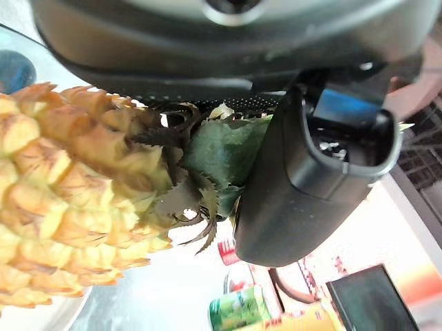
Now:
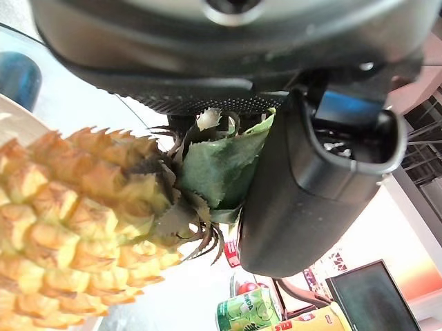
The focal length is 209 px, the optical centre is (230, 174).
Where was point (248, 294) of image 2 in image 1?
[241, 292]
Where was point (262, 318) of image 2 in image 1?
[253, 315]
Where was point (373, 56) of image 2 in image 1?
on the gripper
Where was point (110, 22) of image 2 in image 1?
on the gripper
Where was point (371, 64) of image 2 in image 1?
on the gripper
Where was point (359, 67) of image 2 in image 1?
on the gripper
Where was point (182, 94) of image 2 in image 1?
on the gripper
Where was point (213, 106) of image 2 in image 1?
on the gripper
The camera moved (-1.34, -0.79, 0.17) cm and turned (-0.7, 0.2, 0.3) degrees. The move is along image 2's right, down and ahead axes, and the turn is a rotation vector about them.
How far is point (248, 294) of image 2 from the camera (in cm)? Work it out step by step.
Match in image 1: (241, 292)
Lens distortion: small
Corrected for the turn = (241, 292) rotated by (0.7, -0.2, -0.3) degrees = (241, 289)
Parallax in x = 241 − 248 = -7 px, too small to triangulate
Depth by eye ≈ 34.4 cm
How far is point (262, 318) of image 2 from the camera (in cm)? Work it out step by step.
Match in image 1: (253, 315)
Lens distortion: small
Corrected for the turn = (253, 315) rotated by (0.7, -0.2, -0.3) degrees = (253, 311)
Parallax in x = 253 − 262 = -9 px, too small to triangulate
Depth by eye ≈ 31.3 cm
